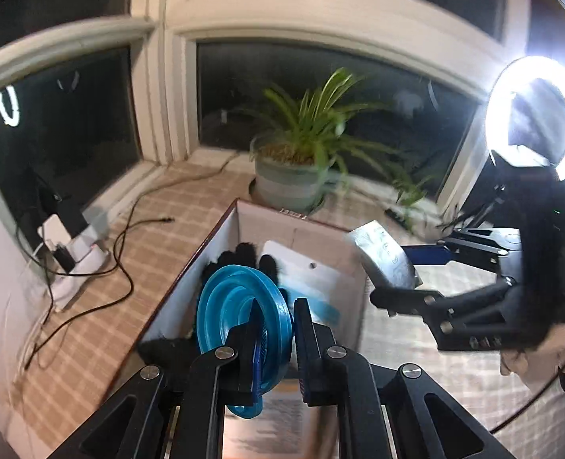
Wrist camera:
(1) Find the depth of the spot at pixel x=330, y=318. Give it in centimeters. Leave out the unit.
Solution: 26.5
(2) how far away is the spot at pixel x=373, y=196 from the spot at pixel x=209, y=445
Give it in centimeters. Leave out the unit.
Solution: 56.9
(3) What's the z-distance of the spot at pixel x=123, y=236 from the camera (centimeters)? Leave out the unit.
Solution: 38.2
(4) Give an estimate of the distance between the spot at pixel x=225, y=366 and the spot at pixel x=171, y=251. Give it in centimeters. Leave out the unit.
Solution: 35.0
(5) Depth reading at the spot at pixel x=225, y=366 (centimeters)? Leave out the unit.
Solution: 6.7
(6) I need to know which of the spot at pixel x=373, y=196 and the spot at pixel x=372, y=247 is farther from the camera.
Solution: spot at pixel x=373, y=196
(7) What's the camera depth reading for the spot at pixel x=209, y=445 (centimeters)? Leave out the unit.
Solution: 3.7
